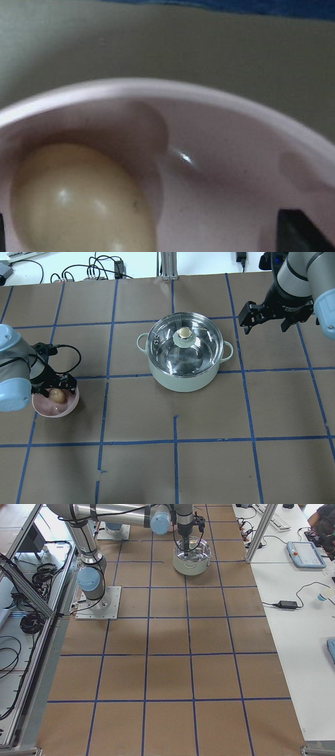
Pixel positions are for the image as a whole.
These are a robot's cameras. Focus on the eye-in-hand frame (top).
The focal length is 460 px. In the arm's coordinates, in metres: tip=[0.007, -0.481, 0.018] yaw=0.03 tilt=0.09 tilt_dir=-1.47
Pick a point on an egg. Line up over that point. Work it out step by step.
Egg: pixel (82, 217)
Where the gripper would land: (137, 225)
Offset right in the image ≈ -0.019 m
Offset up in the image ≈ 0.008 m
Image right, in the arm's axes = (cos(yaw), sin(yaw)) = (cos(0.03), sin(0.03)) = (1.000, 0.030)
Image up, in the arm's axes = (-sin(yaw), cos(yaw)) = (-0.030, 1.000)
Move = offset right × image right + offset up × image up = -0.019 × (1.000, 0.030) + 0.008 × (-0.030, 1.000) = (-0.019, 0.007) m
New position = tip + move = (0.007, -0.481) + (-0.019, 0.007) = (-0.012, -0.474) m
Distance to move = √((-0.019)² + 0.007²) = 0.02025 m
Lined up to begin with (within 0.02 m)? 0.02025 ≥ 0.02, so no
